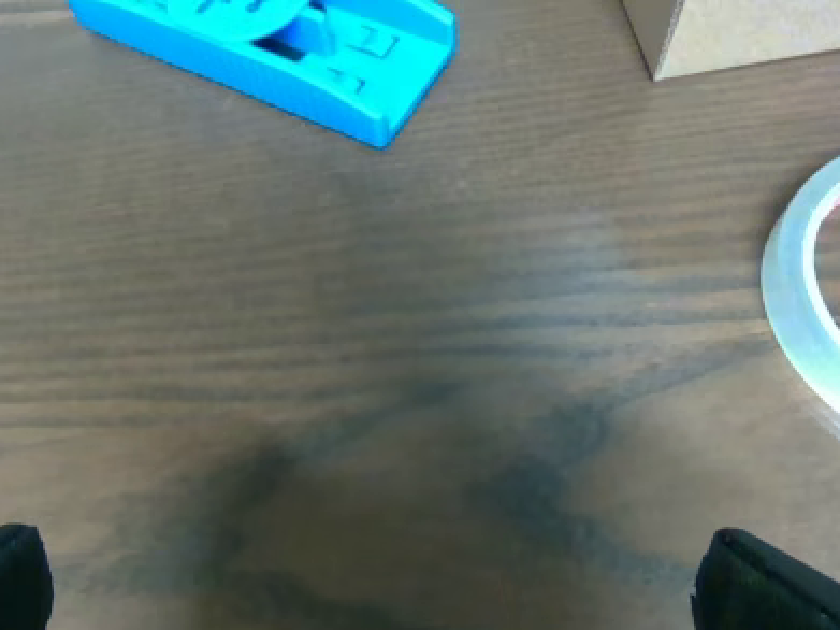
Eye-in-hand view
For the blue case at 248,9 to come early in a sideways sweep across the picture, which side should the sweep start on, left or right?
left

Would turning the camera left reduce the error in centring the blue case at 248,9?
yes

